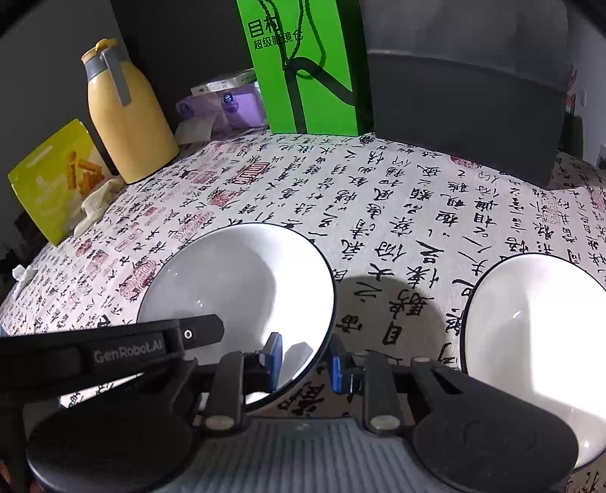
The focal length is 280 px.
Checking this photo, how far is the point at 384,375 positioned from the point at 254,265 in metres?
0.110

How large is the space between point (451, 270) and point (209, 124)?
52.8 centimetres

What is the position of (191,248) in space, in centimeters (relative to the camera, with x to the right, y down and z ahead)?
(-6.8, -1.5, 16.0)

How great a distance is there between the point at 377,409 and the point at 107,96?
0.593 m

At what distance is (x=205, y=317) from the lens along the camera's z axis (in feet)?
0.502

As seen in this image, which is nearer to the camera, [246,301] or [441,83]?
[246,301]

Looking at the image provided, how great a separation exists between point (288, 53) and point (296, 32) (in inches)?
1.51

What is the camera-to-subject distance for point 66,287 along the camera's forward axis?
30.6cm

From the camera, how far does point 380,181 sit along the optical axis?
0.960 feet

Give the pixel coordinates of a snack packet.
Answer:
[53,178]

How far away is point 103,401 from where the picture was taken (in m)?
0.055

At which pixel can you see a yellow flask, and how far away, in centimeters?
(125,125), 39.7 centimeters

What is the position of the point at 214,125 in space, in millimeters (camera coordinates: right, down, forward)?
(-188, -310, 512)

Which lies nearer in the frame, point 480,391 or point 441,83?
point 480,391

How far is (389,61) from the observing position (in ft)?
0.878

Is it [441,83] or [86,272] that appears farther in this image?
[86,272]

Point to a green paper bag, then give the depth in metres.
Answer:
[311, 76], 0.343 metres

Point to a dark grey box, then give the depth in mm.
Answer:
(466, 110), 249 mm

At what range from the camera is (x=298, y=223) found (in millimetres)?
272

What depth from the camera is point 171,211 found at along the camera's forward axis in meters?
0.353

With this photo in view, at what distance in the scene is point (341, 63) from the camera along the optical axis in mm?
305
